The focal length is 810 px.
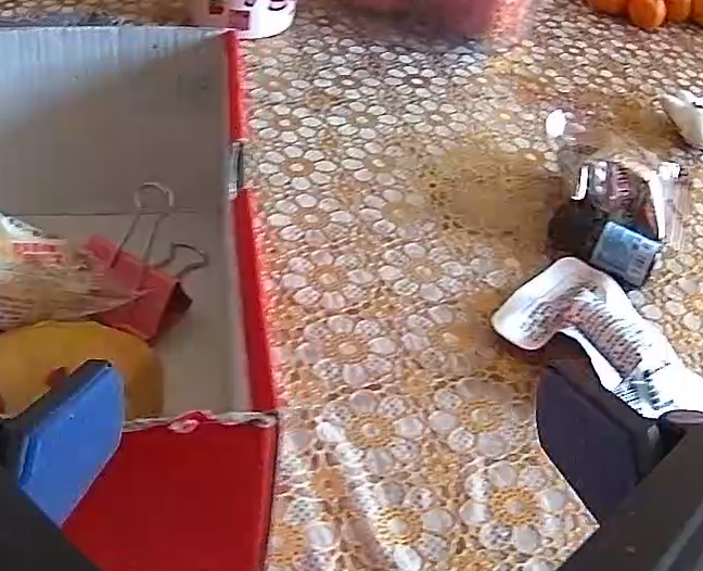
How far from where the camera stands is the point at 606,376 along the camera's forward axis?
33.9 cm

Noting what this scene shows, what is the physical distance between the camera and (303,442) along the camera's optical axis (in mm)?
323

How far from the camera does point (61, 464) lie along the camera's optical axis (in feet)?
0.352

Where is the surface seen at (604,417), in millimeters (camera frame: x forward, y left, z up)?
(113, -36, -20)

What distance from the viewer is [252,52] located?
0.541 meters

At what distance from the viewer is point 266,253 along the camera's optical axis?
0.400 meters

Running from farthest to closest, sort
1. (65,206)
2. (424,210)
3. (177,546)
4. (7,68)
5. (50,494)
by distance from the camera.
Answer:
(424,210) > (65,206) > (7,68) > (177,546) > (50,494)

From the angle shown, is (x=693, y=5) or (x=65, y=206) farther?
(x=693, y=5)

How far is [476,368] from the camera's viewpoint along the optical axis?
14.21 inches

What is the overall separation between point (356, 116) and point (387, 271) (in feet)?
0.454

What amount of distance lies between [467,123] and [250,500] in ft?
1.114

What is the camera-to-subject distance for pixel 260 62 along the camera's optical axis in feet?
1.747

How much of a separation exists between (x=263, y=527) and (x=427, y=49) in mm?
417

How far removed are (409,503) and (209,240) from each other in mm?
166

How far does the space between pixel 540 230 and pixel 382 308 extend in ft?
0.364

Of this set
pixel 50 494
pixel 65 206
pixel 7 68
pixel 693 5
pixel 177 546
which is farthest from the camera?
pixel 693 5

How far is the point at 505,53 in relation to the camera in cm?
58.1

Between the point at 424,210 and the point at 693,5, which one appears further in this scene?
the point at 693,5

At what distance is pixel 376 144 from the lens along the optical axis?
47.7cm

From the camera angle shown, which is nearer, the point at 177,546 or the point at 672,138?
the point at 177,546

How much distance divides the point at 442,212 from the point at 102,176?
18.0 cm

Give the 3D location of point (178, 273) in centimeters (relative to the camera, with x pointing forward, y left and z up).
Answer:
(37.9, 8.1, 0.5)

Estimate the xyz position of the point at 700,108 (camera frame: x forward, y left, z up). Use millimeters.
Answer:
(508, -238, 115)
